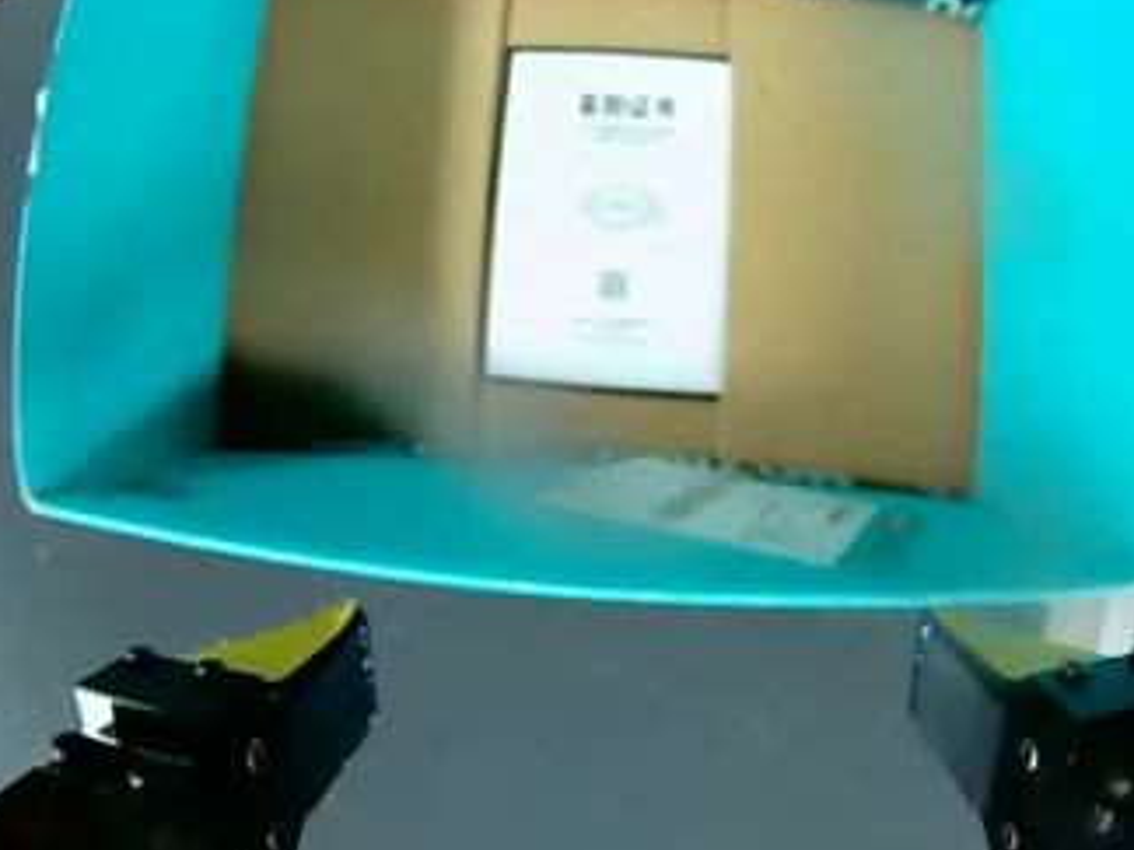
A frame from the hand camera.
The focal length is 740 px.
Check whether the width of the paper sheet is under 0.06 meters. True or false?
False

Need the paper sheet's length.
0.164 meters

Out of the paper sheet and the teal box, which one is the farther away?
The paper sheet

